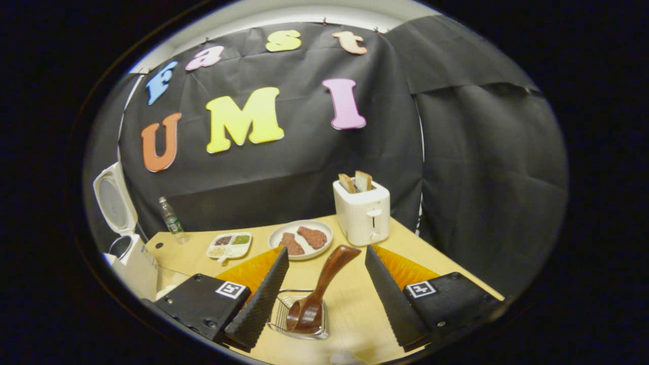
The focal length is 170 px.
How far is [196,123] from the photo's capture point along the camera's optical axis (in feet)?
1.674

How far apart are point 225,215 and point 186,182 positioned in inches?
10.50

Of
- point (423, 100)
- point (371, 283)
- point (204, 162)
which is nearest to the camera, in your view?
point (371, 283)

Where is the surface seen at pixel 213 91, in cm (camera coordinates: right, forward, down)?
(-53.6, 50.0, -50.9)

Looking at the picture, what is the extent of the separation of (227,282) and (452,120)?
923mm

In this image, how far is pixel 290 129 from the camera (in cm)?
64.1

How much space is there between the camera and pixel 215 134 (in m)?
0.557

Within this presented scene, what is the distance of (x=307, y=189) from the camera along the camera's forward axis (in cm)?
69.4

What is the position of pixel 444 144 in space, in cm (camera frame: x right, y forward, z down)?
(59.4, 63.6, -23.4)

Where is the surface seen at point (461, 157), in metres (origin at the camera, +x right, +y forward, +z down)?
(0.639, 0.563, -0.150)

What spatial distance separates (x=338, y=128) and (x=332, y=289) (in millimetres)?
663

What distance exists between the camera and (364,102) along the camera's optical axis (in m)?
0.674

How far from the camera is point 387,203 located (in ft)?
1.232

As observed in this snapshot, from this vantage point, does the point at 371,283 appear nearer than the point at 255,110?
Yes

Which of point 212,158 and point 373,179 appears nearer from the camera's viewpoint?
point 212,158

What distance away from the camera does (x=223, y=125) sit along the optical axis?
56.3 centimetres

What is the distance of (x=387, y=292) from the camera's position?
0.077 metres

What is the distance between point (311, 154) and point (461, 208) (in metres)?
0.785

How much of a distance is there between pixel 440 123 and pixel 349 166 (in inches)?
21.87

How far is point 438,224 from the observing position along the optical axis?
0.739 metres

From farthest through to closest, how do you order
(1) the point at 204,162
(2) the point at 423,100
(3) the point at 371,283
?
(2) the point at 423,100 → (1) the point at 204,162 → (3) the point at 371,283

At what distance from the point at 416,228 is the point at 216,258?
3.461ft

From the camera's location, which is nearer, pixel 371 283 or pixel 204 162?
pixel 371 283
